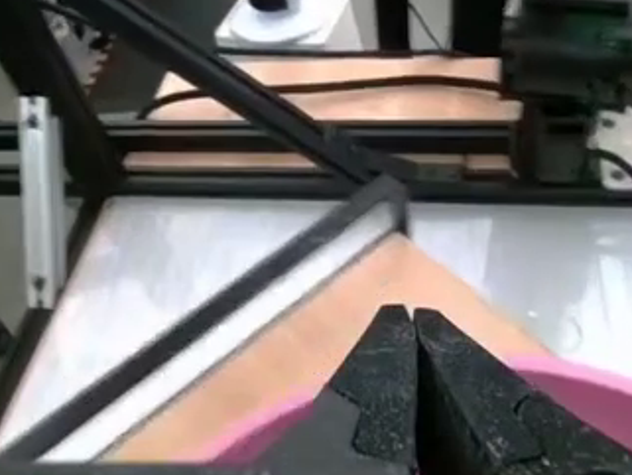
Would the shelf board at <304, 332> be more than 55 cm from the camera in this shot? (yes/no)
no

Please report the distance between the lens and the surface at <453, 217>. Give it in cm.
About 47.6 cm from the camera.

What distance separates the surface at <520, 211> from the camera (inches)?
The camera is 18.5 in from the surface at <520, 211>.

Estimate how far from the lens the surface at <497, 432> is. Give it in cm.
That's 6.3 cm.

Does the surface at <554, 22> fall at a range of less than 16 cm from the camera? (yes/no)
no

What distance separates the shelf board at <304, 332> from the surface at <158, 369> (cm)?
Best guess: 5.7 cm.

